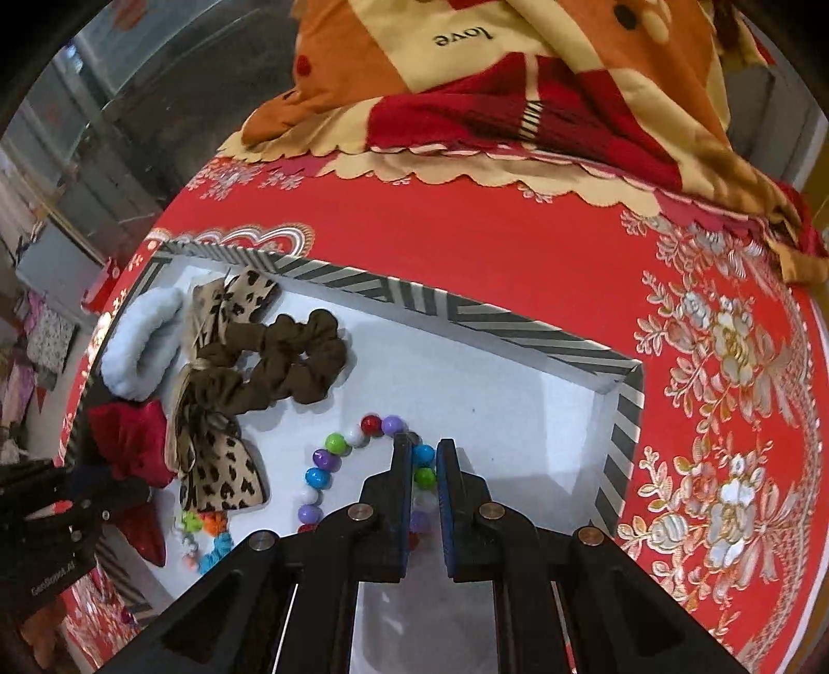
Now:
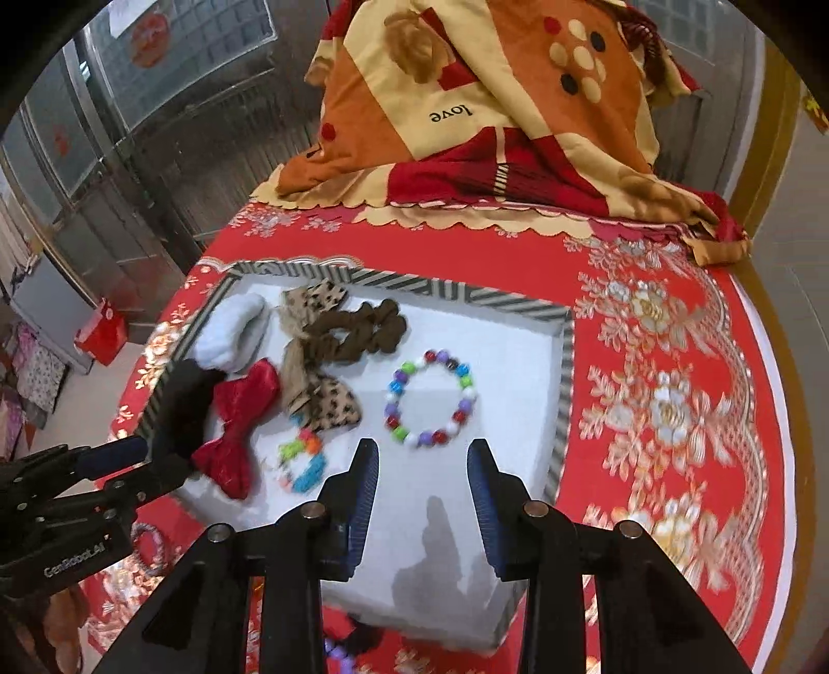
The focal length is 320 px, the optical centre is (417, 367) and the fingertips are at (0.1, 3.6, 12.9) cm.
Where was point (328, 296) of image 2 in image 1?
[249, 294]
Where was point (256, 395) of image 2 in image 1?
[145, 445]
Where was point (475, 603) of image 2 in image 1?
out of view
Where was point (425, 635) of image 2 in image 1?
out of view
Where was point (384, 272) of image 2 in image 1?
[316, 262]
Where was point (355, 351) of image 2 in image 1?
[257, 399]
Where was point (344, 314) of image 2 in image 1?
[257, 330]
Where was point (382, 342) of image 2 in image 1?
[297, 388]
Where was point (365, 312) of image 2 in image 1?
[279, 332]
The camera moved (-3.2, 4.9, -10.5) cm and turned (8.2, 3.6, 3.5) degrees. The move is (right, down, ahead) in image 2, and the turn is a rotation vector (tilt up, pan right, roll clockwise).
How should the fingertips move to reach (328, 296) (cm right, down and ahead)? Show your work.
Match in image 1: (249, 294)
Lens distortion: too large to triangulate
Depth by eye ≈ 26.8 cm
Right of the camera ≈ -7.9 cm
Down from the camera ≈ -6.2 cm
From the fingertips = (right, down, depth) - fingertips = (-7.9, -6.2, 26.8) - (0.1, 3.6, 12.9) = (-8.0, -9.8, 13.9) cm
Between the fingers? no
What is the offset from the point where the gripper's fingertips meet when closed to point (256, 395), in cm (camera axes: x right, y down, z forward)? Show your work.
Match in image 1: (145, 445)
Lens distortion: too large to triangulate
Depth by eye ≈ 20.9 cm
Right of the camera ≈ -11.7 cm
Down from the camera ≈ 2.0 cm
From the fingertips = (right, down, depth) - fingertips = (-11.7, 2.0, 20.9) - (0.1, 3.6, 12.9) = (-11.8, -1.6, 8.0) cm
Between the fingers? no
